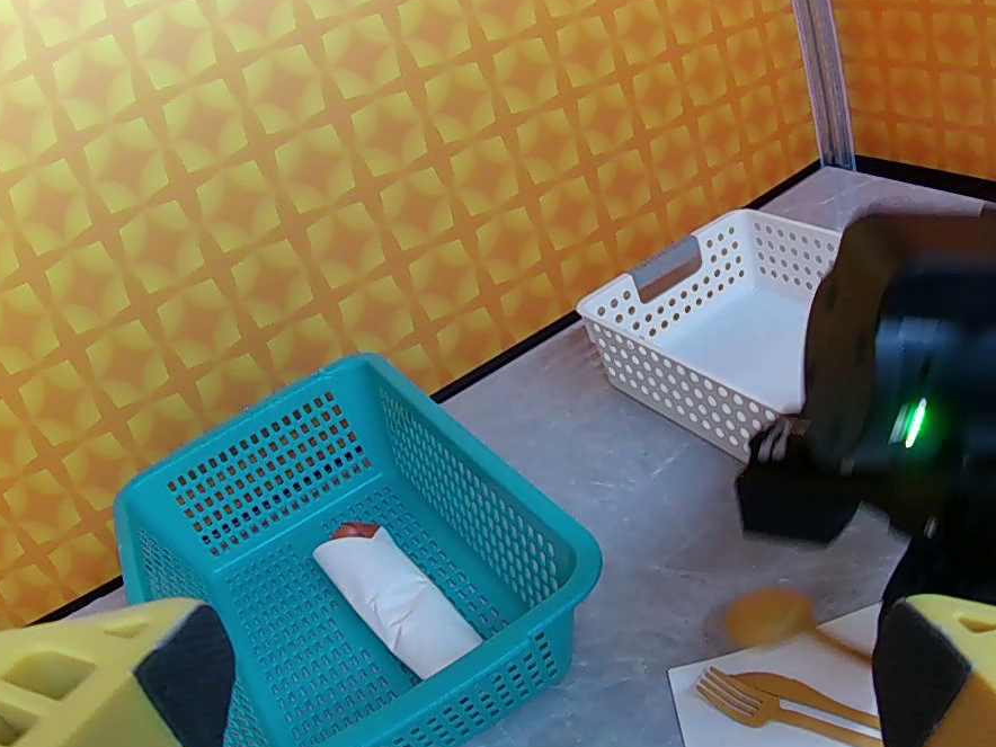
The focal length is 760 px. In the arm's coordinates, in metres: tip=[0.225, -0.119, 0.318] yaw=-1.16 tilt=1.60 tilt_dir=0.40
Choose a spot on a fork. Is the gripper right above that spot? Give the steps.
Fork: at (735, 700)
Going straight down, the gripper lands: below the image
Gap right in the image ≈ 0.041 m
Gap up in the image ≈ 0.150 m
Image right, in the arm's axes = (cos(yaw), sin(yaw)) = (cos(-1.16), sin(-1.16)) = (0.399, -0.917)
Image up, in the arm's axes = (-sin(yaw), cos(yaw)) = (0.917, 0.399)
Move = gap right · image right + gap up · image up = 0.041 · (0.399, -0.917) + 0.150 · (0.917, 0.399) = (0.154, 0.022) m
Goal = tip + move = (0.225, -0.119) + (0.154, 0.022) = (0.379, -0.097) m
Length of the move = √(0.154² + 0.022²) = 0.156 m
Lined up (within 0.02 m)? 0.156 ≥ 0.02, so no
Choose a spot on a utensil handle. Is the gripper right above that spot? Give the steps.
Utensil handle: at (810, 723)
Going straight down, the gripper lands: below the image
Gap right in the image ≈ 0.078 m
Gap up in the image ≈ 0.118 m
Image right, in the arm's axes = (cos(yaw), sin(yaw)) = (cos(-1.16), sin(-1.16)) = (0.399, -0.917)
Image up, in the arm's axes = (-sin(yaw), cos(yaw)) = (0.917, 0.399)
Move = gap right · image right + gap up · image up = 0.078 · (0.399, -0.917) + 0.118 · (0.917, 0.399) = (0.139, -0.024) m
Goal = tip + move = (0.225, -0.119) + (0.139, -0.024) = (0.364, -0.143) m
Length of the move = √(0.139² + (-0.024)²) = 0.141 m
Lined up (within 0.02 m)? 0.141 ≥ 0.02, so no
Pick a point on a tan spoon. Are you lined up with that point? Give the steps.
Tan spoon: at (765, 615)
Going straight down, the gripper lands: below the image
Gap right in the image ≈ 0.073 m
Gap up in the image ≈ 0.205 m
Image right, in the arm's axes = (cos(yaw), sin(yaw)) = (cos(-1.16), sin(-1.16)) = (0.399, -0.917)
Image up, in the arm's axes = (-sin(yaw), cos(yaw)) = (0.917, 0.399)
Move = gap right · image right + gap up · image up = 0.073 · (0.399, -0.917) + 0.205 · (0.917, 0.399) = (0.217, 0.015) m
Goal = tip + move = (0.225, -0.119) + (0.217, 0.015) = (0.442, -0.104) m
Length of the move = √(0.217² + 0.015²) = 0.218 m
Lined up (within 0.02 m)? 0.218 ≥ 0.02, so no
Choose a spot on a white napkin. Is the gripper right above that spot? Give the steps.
White napkin: at (399, 603)
Going straight down, the gripper lands: below the image
Gap right in the image ≈ -0.154 m
Gap up in the image ≈ 0.257 m
Image right, in the arm's axes = (cos(yaw), sin(yaw)) = (cos(-1.16), sin(-1.16)) = (0.399, -0.917)
Image up, in the arm's axes = (-sin(yaw), cos(yaw)) = (0.917, 0.399)
Move = gap right · image right + gap up · image up = -0.154 · (0.399, -0.917) + 0.257 · (0.917, 0.399) = (0.174, 0.244) m
Goal = tip + move = (0.225, -0.119) + (0.174, 0.244) = (0.399, 0.125) m
Length of the move = √(0.174² + 0.244²) = 0.300 m
Lined up (within 0.02 m)? 0.300 ≥ 0.02, so no
